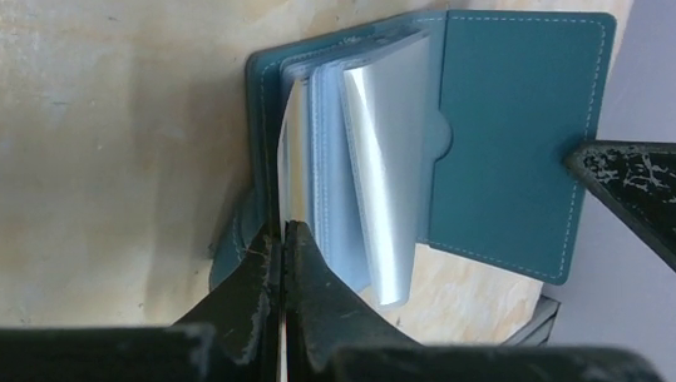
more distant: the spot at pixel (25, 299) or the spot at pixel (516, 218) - The spot at pixel (516, 218).
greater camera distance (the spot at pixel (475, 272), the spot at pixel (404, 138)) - The spot at pixel (475, 272).
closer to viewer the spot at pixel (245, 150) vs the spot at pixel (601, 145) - The spot at pixel (245, 150).
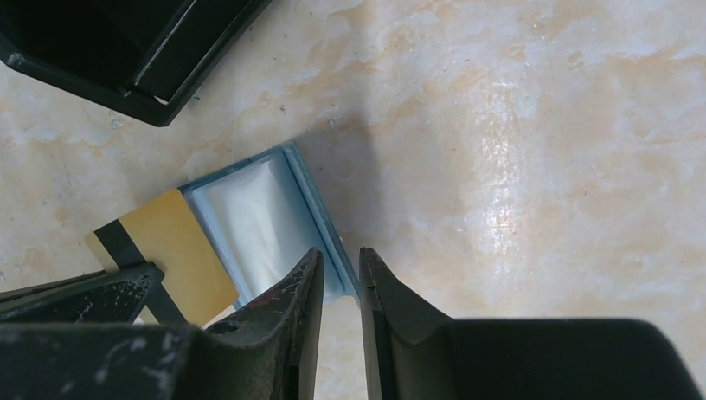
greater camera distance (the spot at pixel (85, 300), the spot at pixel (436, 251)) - The spot at pixel (436, 251).
